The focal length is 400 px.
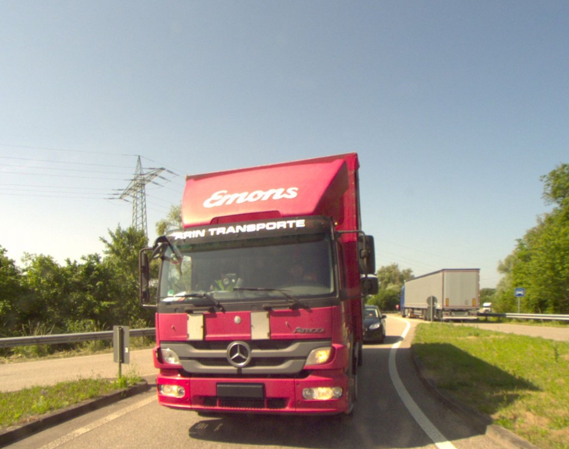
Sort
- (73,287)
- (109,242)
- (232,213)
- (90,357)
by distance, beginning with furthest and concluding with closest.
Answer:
(109,242), (73,287), (90,357), (232,213)

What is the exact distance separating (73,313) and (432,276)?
88.5 feet

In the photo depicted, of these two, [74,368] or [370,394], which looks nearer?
[370,394]

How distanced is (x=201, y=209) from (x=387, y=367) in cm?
704

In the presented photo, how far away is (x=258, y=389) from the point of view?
12.9 ft

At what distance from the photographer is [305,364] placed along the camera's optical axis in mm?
3905

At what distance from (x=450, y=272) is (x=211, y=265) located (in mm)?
27518

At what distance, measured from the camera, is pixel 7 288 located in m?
18.0

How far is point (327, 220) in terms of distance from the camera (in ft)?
16.1

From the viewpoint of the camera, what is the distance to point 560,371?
8.25m

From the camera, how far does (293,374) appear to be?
12.6 ft

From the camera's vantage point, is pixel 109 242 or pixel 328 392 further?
pixel 109 242

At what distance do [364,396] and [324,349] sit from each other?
3.61 m

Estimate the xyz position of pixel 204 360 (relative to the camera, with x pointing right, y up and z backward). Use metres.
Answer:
(-0.87, -1.44, -4.08)

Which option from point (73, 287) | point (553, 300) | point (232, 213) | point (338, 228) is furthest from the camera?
point (553, 300)

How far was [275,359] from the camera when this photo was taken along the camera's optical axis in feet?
12.9

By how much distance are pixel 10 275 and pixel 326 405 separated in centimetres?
1969

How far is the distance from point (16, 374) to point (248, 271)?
8.72 metres

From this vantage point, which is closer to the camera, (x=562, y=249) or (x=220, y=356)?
(x=220, y=356)

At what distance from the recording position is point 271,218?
475 cm

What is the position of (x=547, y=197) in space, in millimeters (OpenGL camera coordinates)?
(31657, 2667, -54310)

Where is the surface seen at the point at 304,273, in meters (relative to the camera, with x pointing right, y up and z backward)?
(0.24, -0.65, -5.37)

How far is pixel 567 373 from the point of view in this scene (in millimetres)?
7891
